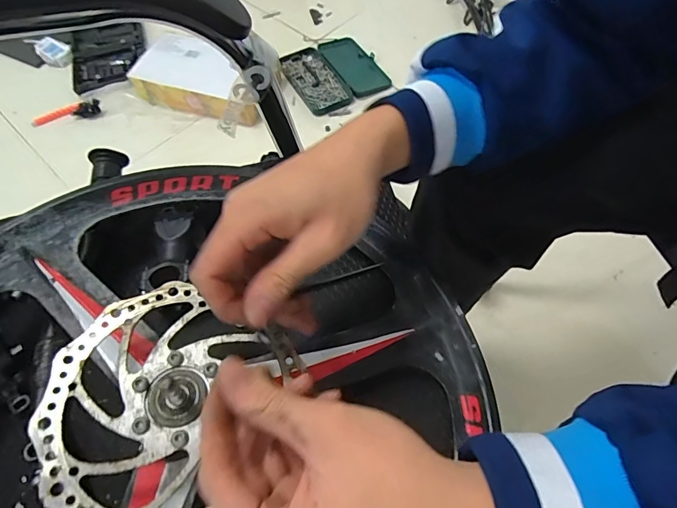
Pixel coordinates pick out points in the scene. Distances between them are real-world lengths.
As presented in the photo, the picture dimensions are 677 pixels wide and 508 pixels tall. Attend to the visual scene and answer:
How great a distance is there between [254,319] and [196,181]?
201mm

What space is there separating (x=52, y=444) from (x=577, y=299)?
0.90 m

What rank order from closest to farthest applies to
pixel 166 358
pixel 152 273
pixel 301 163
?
pixel 301 163, pixel 166 358, pixel 152 273

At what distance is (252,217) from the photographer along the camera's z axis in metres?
0.22

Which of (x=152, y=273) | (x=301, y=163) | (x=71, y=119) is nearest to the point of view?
(x=301, y=163)

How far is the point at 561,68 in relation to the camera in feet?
0.91

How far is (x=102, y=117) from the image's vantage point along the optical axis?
1143 millimetres

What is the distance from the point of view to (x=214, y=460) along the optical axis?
0.611ft

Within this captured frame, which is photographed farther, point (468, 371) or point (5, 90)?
point (5, 90)

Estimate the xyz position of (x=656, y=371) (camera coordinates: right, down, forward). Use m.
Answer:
(0.541, 0.201, 0.732)

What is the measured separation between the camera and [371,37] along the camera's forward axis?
130.5cm

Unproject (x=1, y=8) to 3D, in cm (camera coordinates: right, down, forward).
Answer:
(-21.9, -16.0, 28.0)

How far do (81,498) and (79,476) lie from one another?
0.43 inches

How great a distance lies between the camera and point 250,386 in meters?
0.20

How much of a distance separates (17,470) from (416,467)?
1.022 feet

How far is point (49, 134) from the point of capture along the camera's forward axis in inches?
43.89

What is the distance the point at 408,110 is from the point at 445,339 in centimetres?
17.0

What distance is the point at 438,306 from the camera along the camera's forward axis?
34.0 centimetres

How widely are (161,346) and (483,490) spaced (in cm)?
20.1

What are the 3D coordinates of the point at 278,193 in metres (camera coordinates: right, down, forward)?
(-0.031, -0.031, 0.223)

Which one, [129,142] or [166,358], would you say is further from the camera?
[129,142]

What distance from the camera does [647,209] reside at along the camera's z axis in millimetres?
395

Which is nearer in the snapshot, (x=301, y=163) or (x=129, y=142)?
(x=301, y=163)
